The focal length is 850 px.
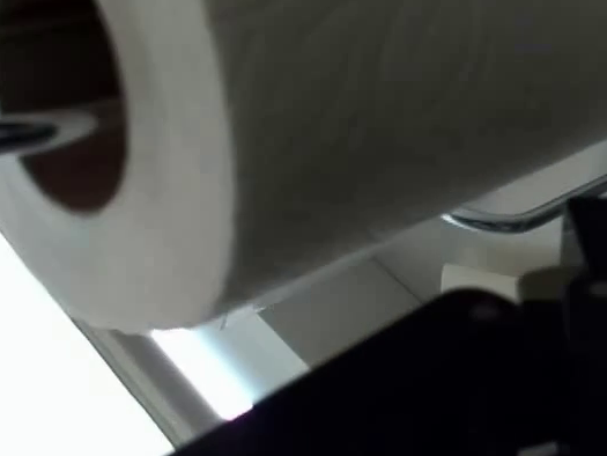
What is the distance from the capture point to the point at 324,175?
12.0 centimetres

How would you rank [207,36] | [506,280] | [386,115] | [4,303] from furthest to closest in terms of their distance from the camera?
[4,303]
[506,280]
[386,115]
[207,36]

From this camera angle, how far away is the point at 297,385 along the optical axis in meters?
0.107

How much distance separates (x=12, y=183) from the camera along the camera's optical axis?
0.160 m

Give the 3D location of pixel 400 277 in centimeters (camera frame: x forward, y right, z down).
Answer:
(61.0, 7.0, 3.5)

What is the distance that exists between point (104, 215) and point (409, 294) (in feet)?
1.586

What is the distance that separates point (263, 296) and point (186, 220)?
0.020m

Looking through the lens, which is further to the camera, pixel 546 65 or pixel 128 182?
pixel 546 65

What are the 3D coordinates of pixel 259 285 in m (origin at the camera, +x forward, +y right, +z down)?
(0.125, -0.006, 0.008)

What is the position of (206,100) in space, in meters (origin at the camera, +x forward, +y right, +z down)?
(0.108, -0.012, -0.016)

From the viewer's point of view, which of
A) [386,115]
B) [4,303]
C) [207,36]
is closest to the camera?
[207,36]

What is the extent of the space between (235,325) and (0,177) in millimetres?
440

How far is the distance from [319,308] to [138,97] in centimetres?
47.1

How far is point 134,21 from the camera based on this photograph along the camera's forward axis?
0.115m

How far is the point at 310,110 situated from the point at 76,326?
59.8cm

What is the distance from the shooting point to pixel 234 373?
0.611m

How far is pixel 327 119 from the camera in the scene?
0.116m

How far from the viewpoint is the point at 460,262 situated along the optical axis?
0.558 metres

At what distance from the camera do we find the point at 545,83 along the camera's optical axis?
6.04 inches

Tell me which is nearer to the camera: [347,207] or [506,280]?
[347,207]

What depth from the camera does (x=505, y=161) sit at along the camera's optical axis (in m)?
0.158

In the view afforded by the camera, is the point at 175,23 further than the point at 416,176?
No

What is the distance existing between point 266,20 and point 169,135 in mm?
21
